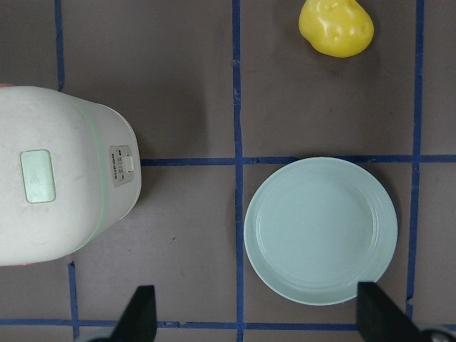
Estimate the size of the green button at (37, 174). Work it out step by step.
Actual size ≈ 4.4 cm
Edge pixels: (34, 150), (41, 201)
Apparent size = √((41 - 34)² + (201 - 150)²) = 51 px
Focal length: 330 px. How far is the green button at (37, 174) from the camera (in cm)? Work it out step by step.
Depth = focal length · actual size / apparent size = 330 · 4.4 / 51 = 28.5 cm
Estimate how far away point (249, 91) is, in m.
0.448
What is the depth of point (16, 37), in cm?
45.8
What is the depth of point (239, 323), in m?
0.482
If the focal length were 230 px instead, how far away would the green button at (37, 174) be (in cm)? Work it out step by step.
Depth = focal length · actual size / apparent size = 230 · 4.4 / 51 = 19.8 cm
